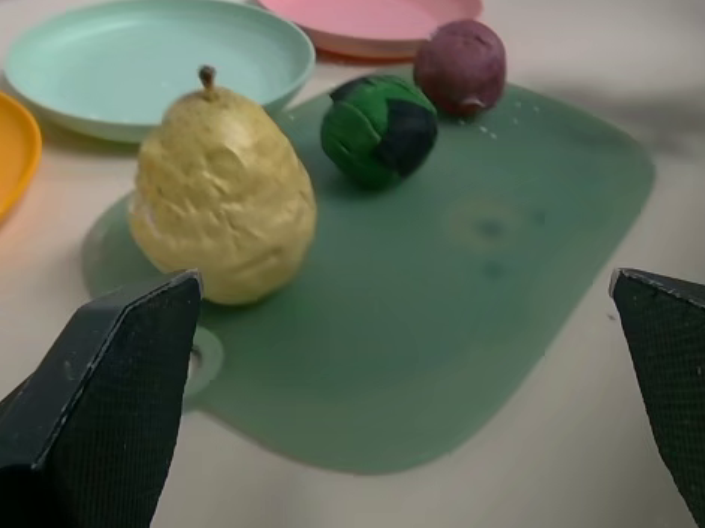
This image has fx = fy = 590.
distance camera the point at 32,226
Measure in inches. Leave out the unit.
10.9

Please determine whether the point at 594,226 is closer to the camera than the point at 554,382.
Nope

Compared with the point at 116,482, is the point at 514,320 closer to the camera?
Nope

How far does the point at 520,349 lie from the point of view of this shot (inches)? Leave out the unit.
9.5

